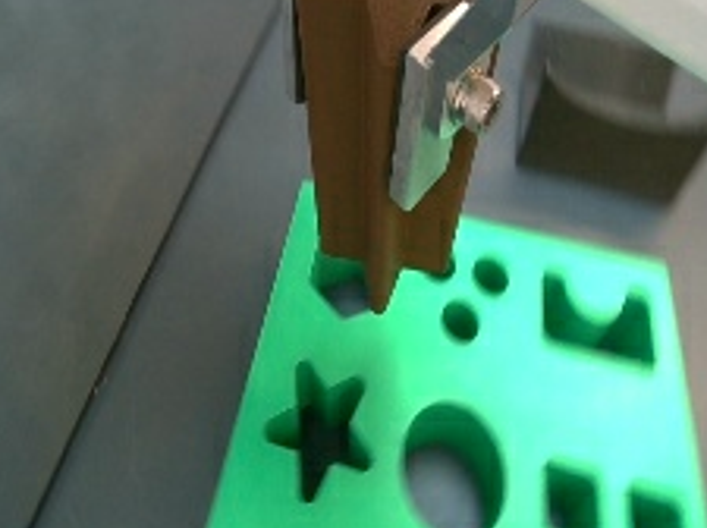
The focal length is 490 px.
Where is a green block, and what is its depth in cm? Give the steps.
Position in the image: (545, 375)
Opposite edges: (243, 403), (686, 403)
Span in the image = 686 - 243 = 443 px
Actual span: about 23.3 cm
Depth = focal length * actual span / span in the image = 490 * 23.3 / 443 = 25.8 cm
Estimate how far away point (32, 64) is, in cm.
31.3
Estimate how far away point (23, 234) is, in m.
0.294
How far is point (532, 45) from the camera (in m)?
0.432
